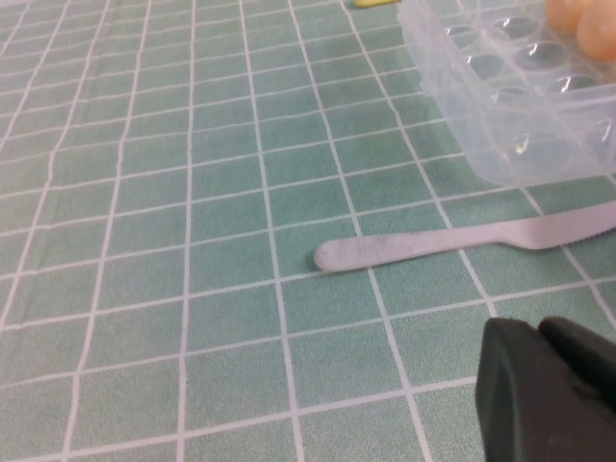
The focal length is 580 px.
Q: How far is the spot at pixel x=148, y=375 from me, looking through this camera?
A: 274 mm
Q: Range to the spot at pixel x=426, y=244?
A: 309 mm
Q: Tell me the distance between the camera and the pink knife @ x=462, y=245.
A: 307 mm
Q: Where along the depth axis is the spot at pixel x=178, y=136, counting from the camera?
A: 431 mm
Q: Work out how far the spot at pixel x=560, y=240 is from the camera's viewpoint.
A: 300 mm
